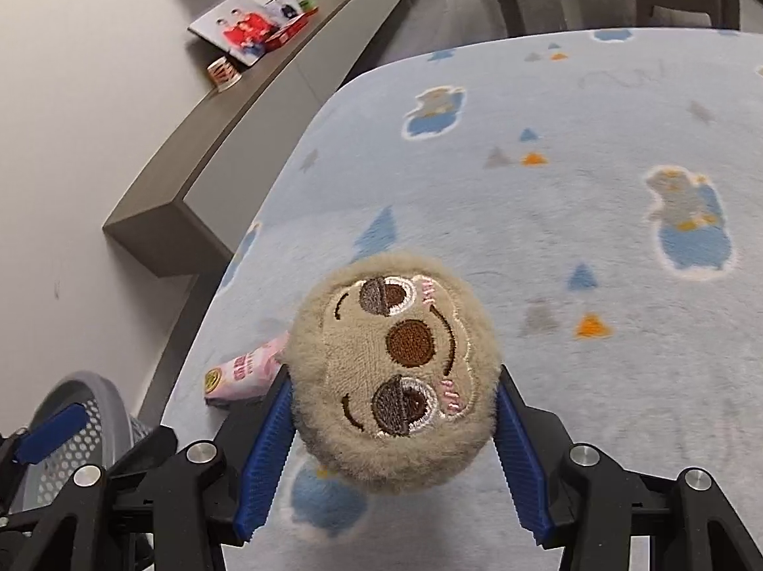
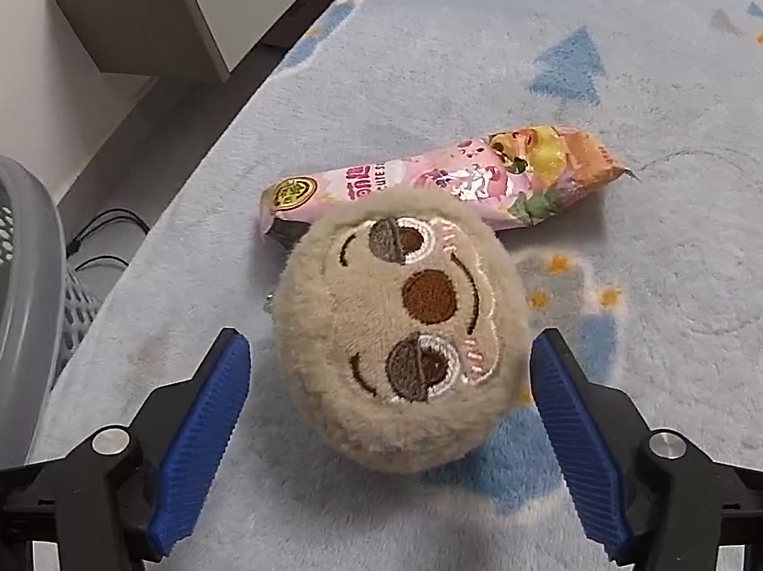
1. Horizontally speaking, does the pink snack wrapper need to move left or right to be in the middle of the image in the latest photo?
left
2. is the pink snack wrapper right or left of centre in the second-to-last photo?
left
